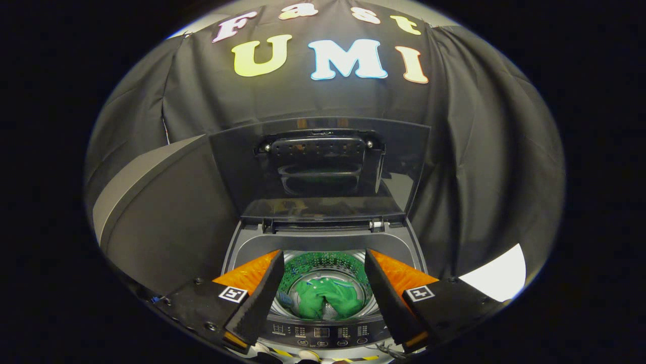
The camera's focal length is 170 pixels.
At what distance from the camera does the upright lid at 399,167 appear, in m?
The camera is 0.254 meters from the upright lid at 399,167.

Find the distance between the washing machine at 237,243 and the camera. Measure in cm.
Roughly 28.3 centimeters.

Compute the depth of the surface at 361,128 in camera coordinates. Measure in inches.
8.4 inches.

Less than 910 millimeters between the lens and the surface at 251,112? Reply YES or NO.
YES

